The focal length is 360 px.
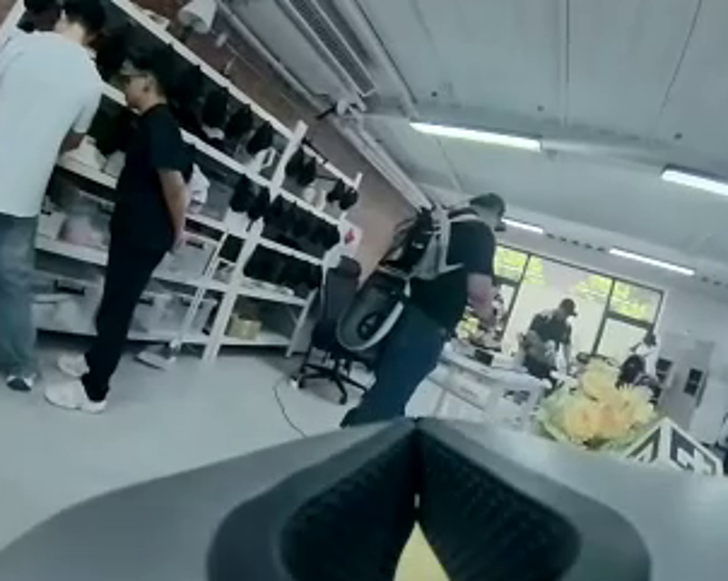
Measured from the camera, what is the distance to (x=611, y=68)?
5.785ft

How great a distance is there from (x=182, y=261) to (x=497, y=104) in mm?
2808

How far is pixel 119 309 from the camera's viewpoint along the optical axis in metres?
1.472

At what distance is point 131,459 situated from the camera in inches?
53.24

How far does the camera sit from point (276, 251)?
2982 mm

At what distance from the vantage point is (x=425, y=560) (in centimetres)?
44.0

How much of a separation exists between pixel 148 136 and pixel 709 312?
19.987ft

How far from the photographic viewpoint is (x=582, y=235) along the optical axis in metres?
4.115

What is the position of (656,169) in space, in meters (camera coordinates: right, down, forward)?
(2.386, -0.929, 2.292)

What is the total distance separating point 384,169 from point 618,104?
114.79 inches

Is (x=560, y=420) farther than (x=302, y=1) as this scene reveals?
No

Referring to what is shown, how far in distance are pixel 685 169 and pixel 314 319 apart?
11.355 feet

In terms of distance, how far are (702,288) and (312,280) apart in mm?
5058

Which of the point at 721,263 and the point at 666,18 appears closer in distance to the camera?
the point at 666,18

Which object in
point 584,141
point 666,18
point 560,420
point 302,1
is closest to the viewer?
point 560,420

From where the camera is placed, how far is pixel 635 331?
12.807 ft

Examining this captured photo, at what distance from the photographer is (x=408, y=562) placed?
1.410 feet

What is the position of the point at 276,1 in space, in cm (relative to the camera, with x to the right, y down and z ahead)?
(-66.1, -195.4, 201.1)

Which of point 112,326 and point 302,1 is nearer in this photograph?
point 112,326

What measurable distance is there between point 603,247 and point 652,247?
2.204ft

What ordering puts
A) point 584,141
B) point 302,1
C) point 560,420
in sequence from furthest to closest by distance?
point 584,141
point 302,1
point 560,420

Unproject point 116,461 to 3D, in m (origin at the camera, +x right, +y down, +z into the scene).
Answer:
(-0.988, 0.703, 1.290)

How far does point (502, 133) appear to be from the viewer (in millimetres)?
2568
